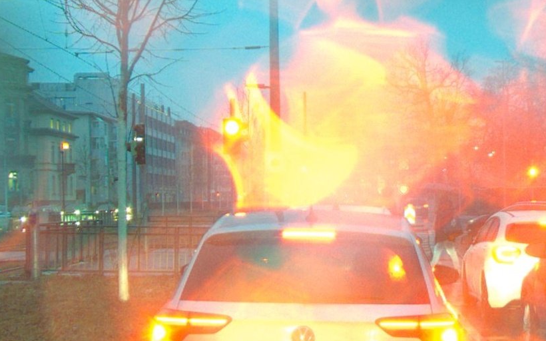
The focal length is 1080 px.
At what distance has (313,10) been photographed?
3163cm

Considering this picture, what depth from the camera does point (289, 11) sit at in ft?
104

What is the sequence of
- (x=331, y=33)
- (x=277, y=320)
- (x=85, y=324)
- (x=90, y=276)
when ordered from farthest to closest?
(x=331, y=33), (x=90, y=276), (x=85, y=324), (x=277, y=320)

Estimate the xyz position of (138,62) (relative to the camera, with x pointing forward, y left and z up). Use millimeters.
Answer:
(14667, 1787, 1366)

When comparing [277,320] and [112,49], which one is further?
[112,49]

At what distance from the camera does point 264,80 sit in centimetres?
3185

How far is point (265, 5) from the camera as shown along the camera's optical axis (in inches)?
1251

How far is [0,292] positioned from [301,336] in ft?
44.8

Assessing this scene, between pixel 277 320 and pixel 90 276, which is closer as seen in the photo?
pixel 277 320

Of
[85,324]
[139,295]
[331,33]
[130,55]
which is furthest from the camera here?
[331,33]

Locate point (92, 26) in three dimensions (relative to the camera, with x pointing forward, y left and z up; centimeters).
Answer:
(1448, 234, 179)

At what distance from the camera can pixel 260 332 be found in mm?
5141

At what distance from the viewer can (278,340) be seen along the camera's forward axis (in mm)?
5095

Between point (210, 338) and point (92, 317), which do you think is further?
point (92, 317)

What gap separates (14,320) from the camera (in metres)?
13.2

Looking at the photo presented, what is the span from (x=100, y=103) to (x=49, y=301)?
10.2 ft

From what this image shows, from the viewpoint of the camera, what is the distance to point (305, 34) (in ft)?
104

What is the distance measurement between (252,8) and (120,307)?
60.1 feet

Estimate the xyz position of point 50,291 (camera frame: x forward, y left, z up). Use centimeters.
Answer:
(1788, 358, -188)

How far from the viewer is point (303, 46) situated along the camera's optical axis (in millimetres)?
31745

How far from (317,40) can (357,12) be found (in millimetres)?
1440

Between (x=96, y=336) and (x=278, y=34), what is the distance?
69.0 ft

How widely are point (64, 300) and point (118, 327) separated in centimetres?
404
